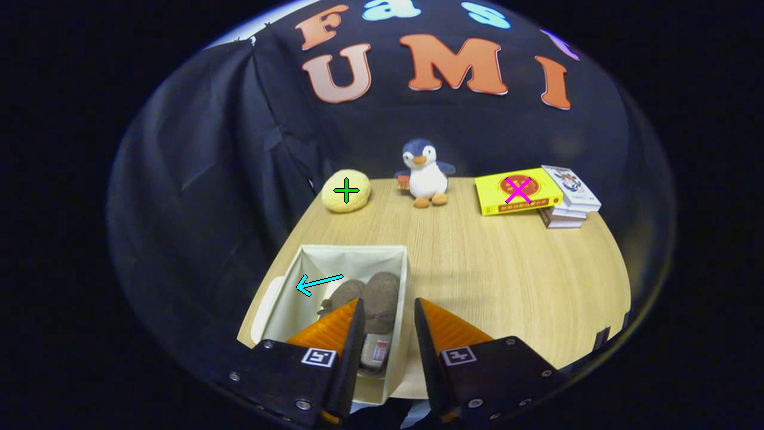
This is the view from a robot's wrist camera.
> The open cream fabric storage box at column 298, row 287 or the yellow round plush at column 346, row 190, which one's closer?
open cream fabric storage box
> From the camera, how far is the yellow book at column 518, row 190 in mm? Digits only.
485
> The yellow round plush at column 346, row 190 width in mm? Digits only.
157
